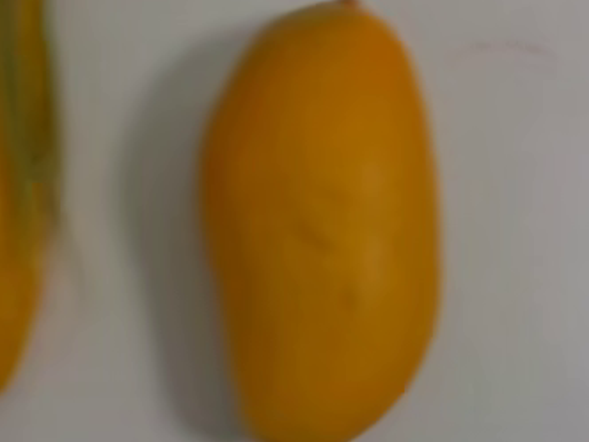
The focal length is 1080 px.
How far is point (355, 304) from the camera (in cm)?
25.6
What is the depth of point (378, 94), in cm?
26.0
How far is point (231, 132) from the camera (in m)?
0.264
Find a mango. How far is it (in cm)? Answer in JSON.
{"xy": [320, 226], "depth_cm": 25.5}
